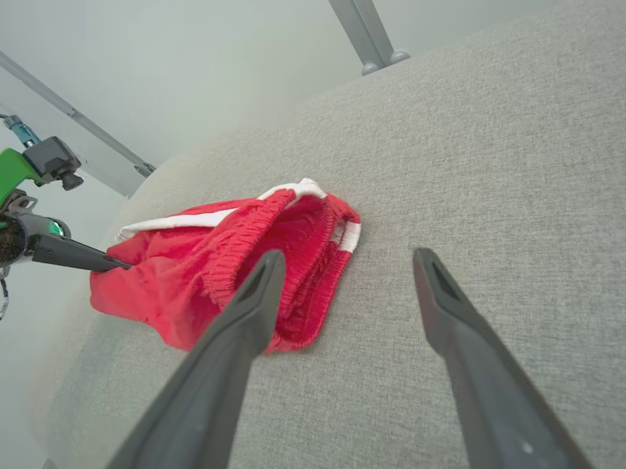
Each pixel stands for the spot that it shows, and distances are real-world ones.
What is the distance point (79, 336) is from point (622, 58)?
59.3cm

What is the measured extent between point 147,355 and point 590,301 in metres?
0.33

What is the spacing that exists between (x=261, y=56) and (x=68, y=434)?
0.73 m

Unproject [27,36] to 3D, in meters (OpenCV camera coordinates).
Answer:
(-0.795, -0.550, 0.898)

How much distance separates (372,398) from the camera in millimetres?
163

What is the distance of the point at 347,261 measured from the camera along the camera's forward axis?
21.3 cm

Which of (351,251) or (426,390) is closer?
(426,390)

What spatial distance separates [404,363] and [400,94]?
240 mm

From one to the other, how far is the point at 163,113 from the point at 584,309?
1.12 metres

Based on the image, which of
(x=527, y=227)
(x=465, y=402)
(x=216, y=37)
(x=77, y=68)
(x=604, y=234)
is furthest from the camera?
(x=77, y=68)

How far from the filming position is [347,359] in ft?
0.59

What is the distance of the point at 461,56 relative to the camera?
28.3 centimetres

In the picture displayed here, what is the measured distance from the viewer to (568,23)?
227 millimetres

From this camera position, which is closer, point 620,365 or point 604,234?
point 620,365

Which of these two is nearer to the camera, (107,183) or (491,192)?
(491,192)

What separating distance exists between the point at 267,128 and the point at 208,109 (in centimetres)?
58.5

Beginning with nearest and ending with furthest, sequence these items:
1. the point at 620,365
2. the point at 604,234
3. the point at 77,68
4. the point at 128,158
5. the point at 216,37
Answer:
the point at 620,365
the point at 604,234
the point at 216,37
the point at 77,68
the point at 128,158

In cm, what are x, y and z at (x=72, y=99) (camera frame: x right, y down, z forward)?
(-79.2, -44.7, 108.7)

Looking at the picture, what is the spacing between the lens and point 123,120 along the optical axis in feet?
3.61

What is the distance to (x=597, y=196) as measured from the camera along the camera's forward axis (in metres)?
0.14

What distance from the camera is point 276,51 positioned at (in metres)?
0.70

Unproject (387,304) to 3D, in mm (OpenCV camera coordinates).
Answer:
(43, 40, 182)

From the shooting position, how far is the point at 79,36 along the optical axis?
33.11 inches
